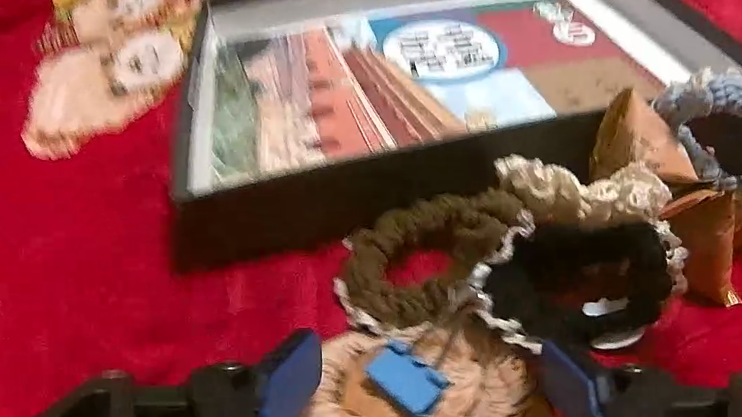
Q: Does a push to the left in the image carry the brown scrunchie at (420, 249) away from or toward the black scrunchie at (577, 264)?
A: Away from
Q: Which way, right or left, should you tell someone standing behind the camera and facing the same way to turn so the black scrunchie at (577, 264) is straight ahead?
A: Right
